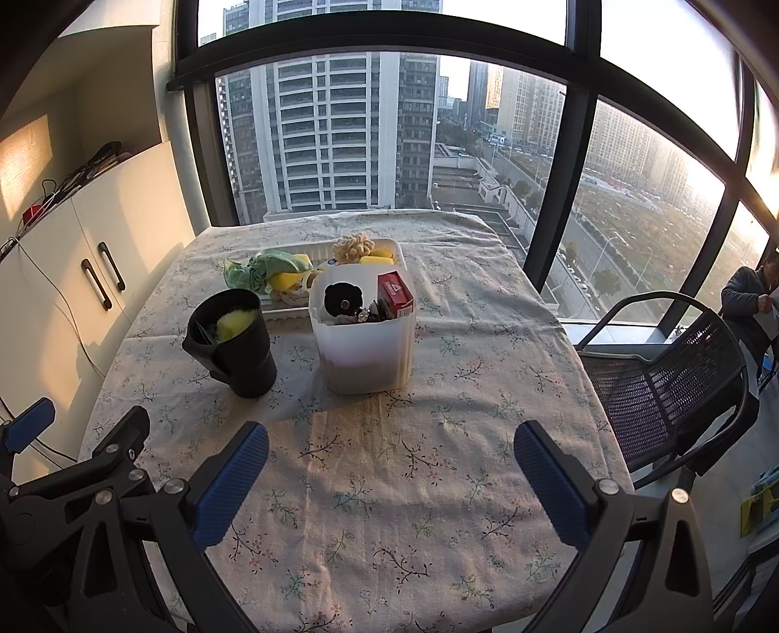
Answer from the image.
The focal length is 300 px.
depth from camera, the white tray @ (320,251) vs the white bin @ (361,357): farther
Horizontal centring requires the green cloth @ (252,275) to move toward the right.
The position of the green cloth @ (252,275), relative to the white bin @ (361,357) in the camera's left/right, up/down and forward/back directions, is 177 millimeters left, 113 millimeters up and 110 millimeters forward.
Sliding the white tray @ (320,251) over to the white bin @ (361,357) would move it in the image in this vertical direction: down.
